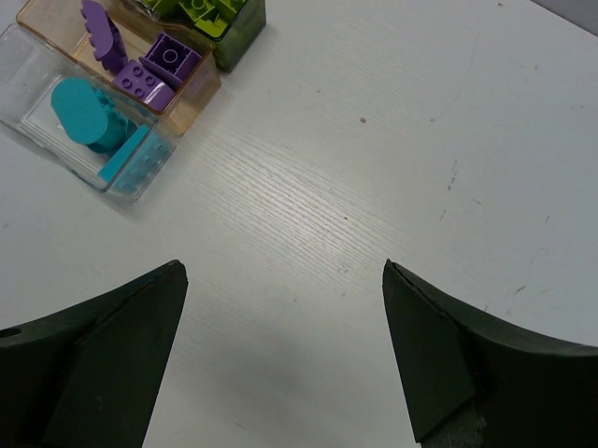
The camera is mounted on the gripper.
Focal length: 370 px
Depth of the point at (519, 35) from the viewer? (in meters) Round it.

~0.39 meters

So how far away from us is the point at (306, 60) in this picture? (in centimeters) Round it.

~39 centimeters

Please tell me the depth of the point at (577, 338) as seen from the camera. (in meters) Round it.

~0.36 meters

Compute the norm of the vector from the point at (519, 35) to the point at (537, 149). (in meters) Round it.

~0.13 meters

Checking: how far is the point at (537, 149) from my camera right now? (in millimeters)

~381 millimeters

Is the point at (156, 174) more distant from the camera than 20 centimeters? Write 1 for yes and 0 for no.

1

